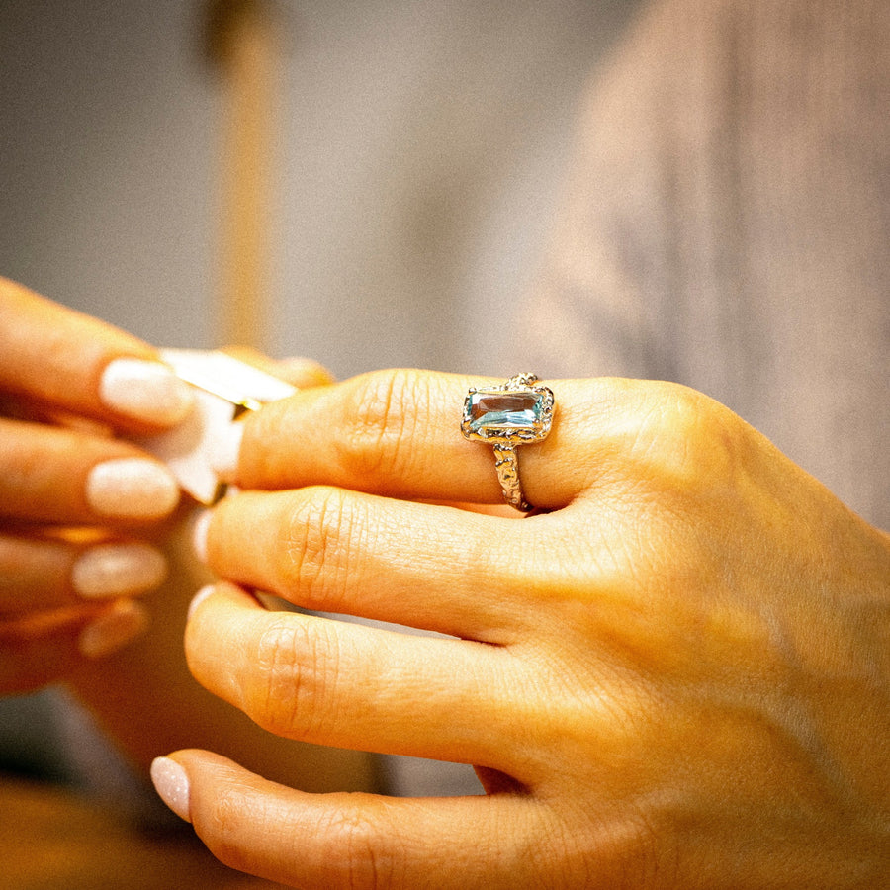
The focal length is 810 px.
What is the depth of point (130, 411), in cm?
17.5
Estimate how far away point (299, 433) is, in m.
0.144
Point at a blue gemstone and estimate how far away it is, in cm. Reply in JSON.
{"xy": [504, 410], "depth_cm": 12.5}
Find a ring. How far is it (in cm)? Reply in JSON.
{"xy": [508, 426], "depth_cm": 12.4}
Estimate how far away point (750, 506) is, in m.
0.129
